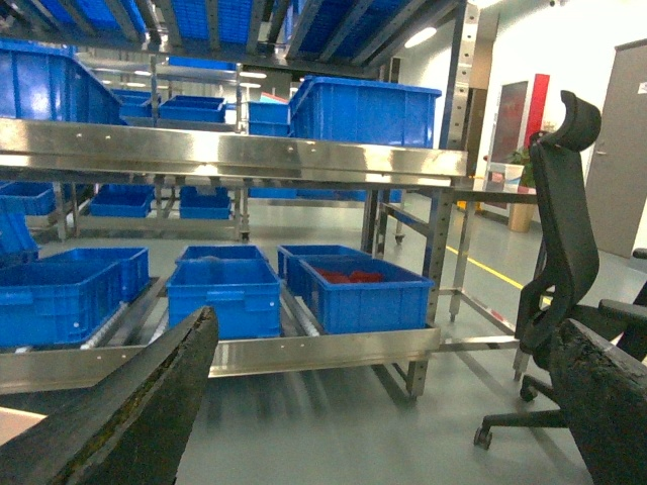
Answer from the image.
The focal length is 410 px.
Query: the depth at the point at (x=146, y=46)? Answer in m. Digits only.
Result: 1.336
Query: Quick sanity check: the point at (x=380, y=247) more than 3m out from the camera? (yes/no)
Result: No
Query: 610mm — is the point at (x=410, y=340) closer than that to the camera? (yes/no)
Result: No
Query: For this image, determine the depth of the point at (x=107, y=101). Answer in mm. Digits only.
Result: 1202
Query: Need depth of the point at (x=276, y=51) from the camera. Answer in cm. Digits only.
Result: 145.1
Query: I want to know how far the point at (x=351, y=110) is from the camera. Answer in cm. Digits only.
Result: 104.4
